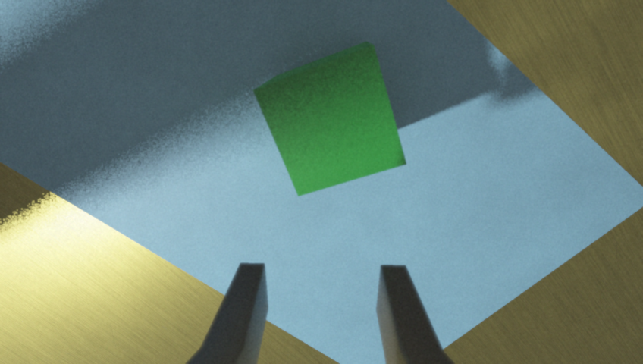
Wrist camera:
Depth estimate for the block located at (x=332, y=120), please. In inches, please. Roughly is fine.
5
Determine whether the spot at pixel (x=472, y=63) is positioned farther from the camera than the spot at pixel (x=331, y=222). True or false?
False.
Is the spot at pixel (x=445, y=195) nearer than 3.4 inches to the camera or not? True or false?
False.
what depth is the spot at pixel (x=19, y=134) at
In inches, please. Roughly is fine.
8
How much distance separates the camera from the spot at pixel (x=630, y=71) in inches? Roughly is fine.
6
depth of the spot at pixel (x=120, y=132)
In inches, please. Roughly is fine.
8
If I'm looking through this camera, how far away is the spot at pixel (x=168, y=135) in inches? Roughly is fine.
7
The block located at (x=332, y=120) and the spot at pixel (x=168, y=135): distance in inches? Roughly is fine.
4
